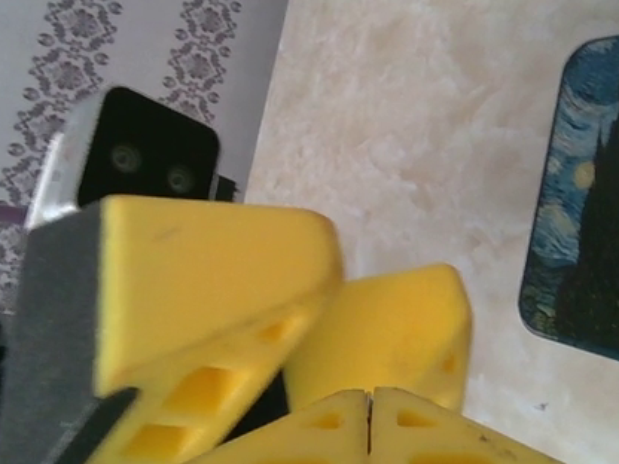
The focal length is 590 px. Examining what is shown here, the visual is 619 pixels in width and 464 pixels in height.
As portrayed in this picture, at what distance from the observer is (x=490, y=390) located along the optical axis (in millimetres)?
340

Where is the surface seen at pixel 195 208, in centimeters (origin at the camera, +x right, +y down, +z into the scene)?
(-1.9, -0.4, 9.9)

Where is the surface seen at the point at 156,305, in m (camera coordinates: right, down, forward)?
(-0.022, 0.011, 0.090)

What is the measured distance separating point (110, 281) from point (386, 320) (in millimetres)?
64

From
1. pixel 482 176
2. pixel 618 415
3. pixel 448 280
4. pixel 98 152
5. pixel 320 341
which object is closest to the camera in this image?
pixel 448 280

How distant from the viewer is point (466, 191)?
38.7 centimetres

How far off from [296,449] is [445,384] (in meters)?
0.062

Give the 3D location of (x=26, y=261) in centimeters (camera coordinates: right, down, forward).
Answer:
(-5.4, 0.5, 11.9)

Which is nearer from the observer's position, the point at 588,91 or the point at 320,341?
the point at 320,341

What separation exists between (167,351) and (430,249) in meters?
0.337

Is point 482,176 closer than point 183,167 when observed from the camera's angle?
No

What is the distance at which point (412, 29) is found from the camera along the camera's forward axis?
1.550 feet

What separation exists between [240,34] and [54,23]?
0.211m

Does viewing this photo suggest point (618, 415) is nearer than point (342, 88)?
Yes

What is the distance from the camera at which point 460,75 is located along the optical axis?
413 millimetres

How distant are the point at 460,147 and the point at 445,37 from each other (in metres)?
0.097

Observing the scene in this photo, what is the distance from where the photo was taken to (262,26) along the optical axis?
2.454 feet

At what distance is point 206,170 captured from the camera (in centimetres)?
19.2

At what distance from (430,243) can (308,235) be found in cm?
32.2

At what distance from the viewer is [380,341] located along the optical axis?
13.3 cm

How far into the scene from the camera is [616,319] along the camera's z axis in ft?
0.679

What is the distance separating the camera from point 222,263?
94 millimetres

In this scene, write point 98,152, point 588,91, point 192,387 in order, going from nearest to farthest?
point 192,387
point 98,152
point 588,91
